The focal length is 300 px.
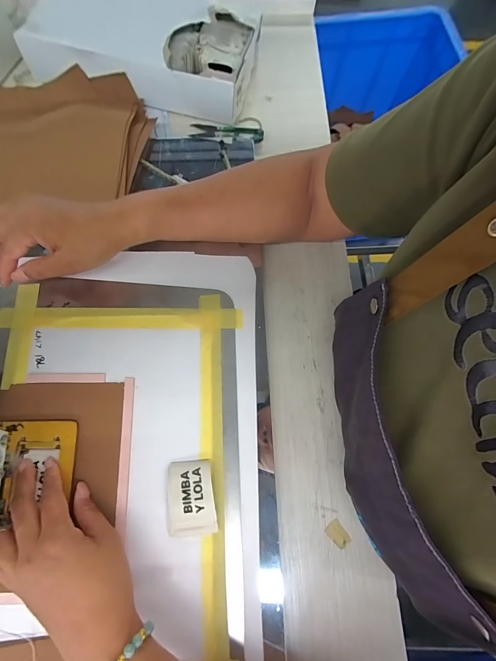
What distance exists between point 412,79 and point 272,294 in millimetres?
709

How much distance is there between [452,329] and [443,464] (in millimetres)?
88

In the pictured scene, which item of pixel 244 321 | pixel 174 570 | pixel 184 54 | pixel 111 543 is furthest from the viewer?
pixel 184 54

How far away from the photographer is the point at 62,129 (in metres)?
0.430

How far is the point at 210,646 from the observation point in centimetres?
22.9

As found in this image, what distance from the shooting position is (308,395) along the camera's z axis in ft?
1.122

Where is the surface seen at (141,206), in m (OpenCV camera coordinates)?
(-0.113, -0.123, 0.320)

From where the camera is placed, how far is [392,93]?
0.796 m

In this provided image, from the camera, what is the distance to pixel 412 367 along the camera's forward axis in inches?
8.71

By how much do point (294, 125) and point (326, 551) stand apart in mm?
551

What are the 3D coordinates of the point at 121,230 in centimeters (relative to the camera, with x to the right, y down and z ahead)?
(-13.2, -9.7, 31.2)

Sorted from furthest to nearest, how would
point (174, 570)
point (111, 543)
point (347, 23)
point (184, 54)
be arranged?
point (347, 23)
point (184, 54)
point (174, 570)
point (111, 543)

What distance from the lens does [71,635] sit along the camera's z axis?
0.178m

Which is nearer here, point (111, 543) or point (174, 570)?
point (111, 543)

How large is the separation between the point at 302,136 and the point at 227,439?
432 mm

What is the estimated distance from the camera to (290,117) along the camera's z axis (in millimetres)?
490

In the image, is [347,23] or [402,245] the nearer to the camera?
[402,245]

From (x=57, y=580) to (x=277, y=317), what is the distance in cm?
32.2

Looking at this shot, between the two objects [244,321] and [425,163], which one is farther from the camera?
[244,321]

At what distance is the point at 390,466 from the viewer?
0.636 ft

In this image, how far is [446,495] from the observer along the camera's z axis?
19.1 centimetres

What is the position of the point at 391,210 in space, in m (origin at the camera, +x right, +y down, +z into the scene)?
(0.122, -0.100, 0.289)

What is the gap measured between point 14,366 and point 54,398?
0.061 m
